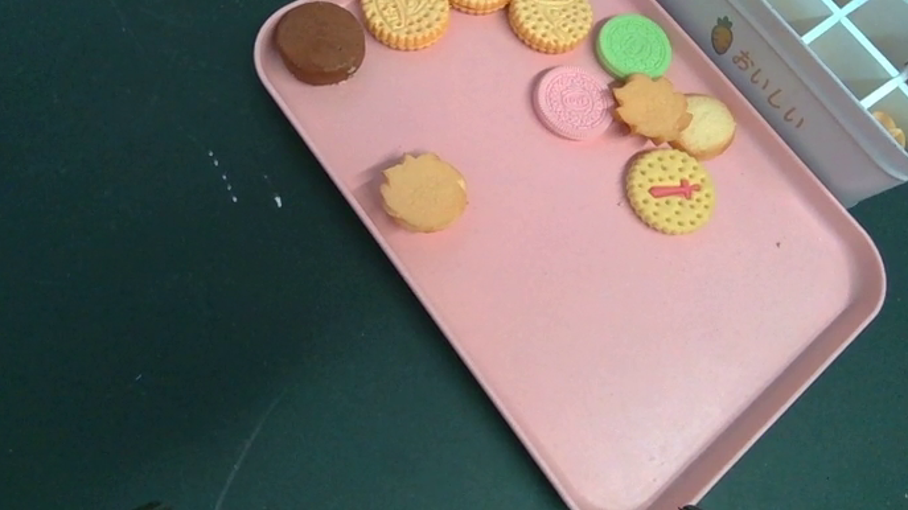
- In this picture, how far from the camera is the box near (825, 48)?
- About 31.1 cm.
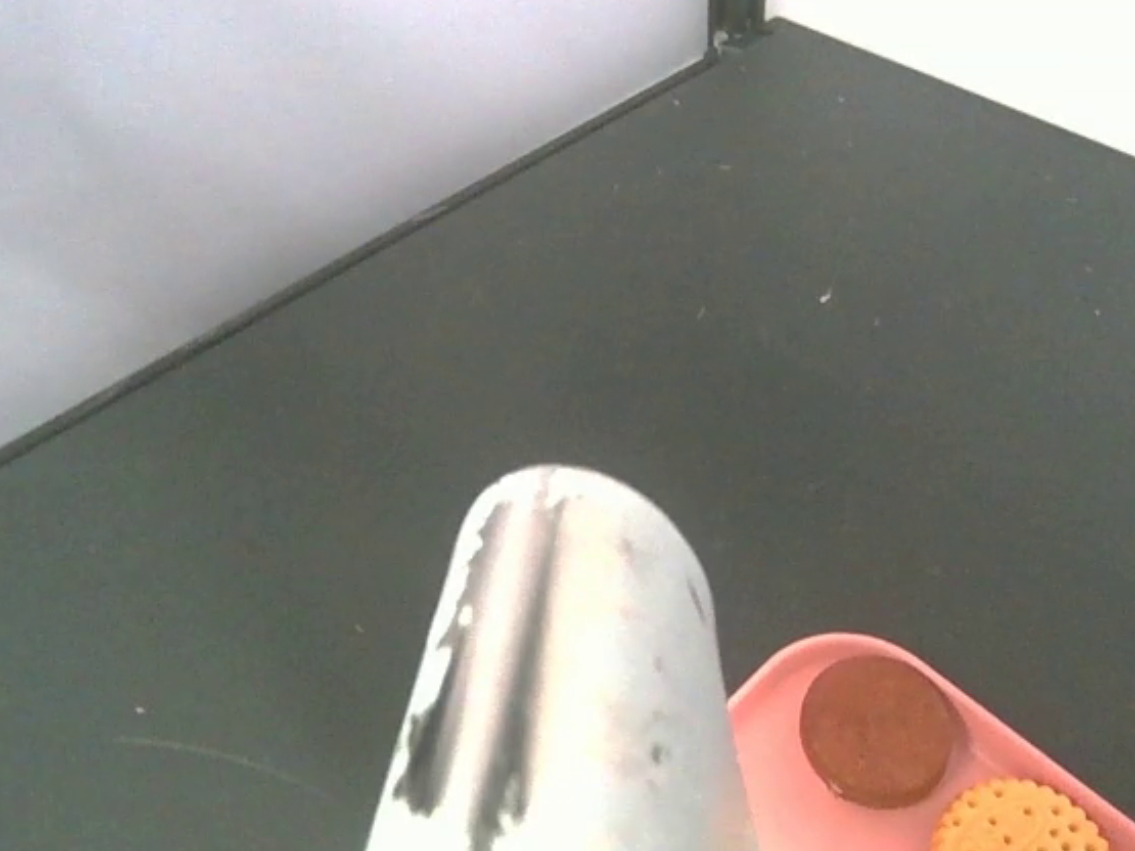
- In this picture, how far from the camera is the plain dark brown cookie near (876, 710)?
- About 26.5 cm.
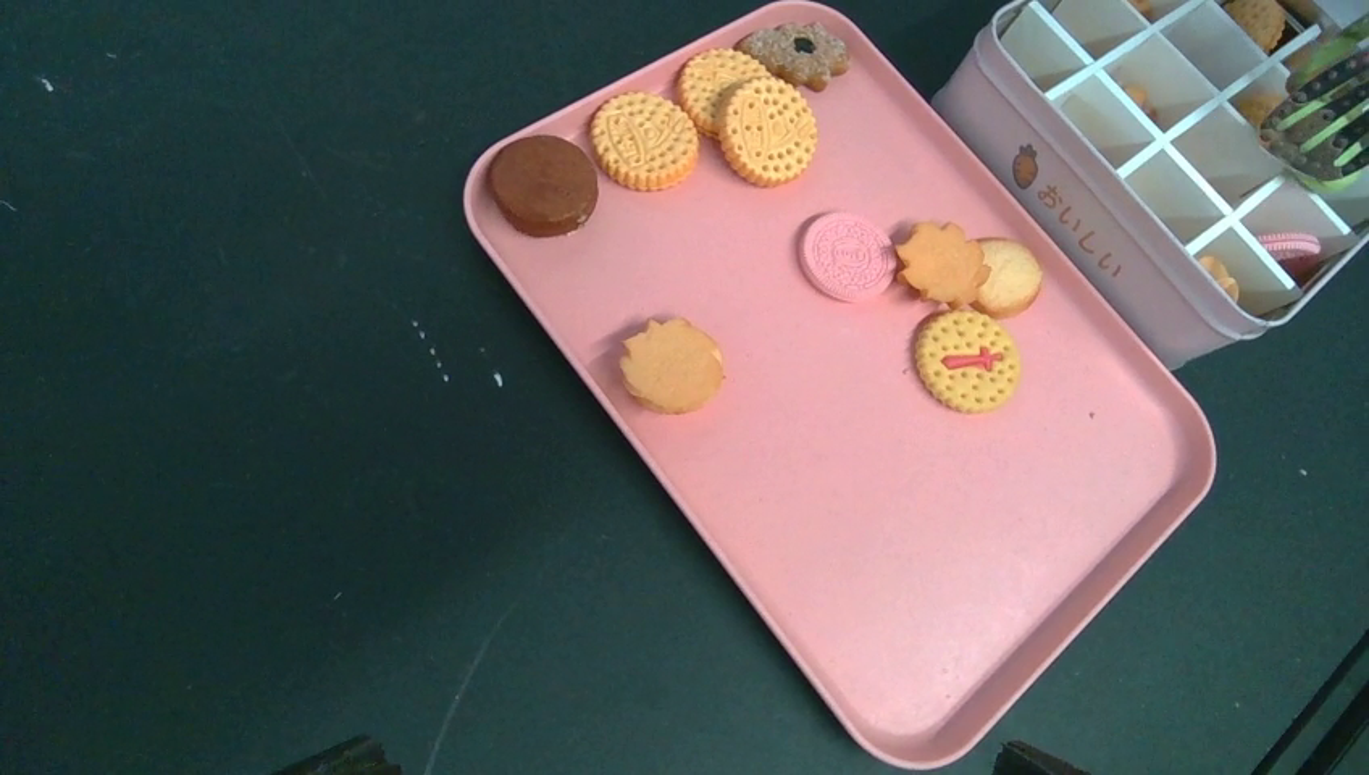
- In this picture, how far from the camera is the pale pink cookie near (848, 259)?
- About 31.7 cm.
